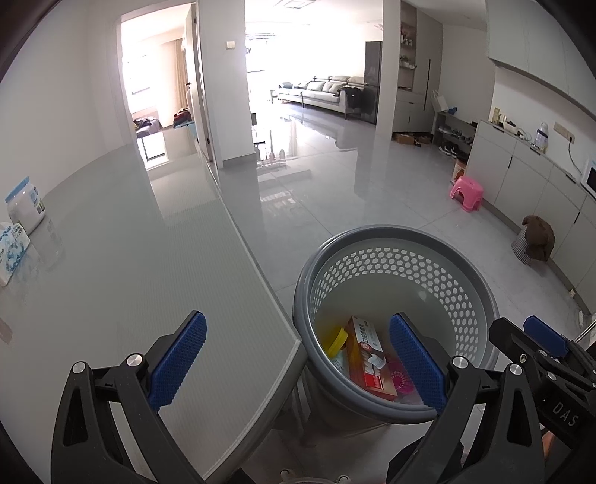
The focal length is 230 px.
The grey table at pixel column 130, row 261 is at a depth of 9.6 inches.
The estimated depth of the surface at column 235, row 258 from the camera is 9.8 inches.
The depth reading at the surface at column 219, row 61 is 58.7 inches.
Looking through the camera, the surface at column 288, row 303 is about 42.1 inches away.
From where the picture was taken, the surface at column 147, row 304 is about 7.9 inches away.
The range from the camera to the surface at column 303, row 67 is 189.6 inches.
